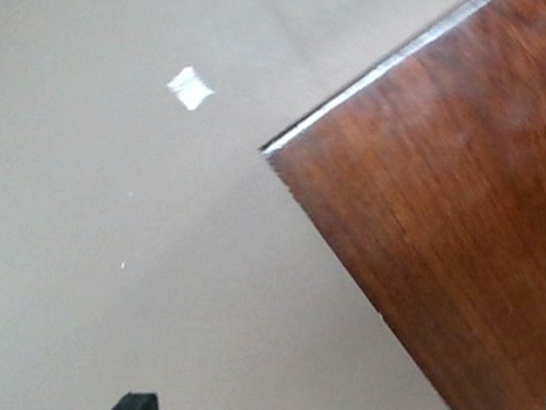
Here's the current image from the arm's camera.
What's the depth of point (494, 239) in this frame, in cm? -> I'd say 34cm.
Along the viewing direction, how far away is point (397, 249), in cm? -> 35cm or so.
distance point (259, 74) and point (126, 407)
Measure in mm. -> About 431mm, straight-line.
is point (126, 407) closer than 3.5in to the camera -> No.
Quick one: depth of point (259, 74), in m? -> 0.55m from the camera.
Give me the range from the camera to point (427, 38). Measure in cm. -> It's roughly 33cm from the lens.
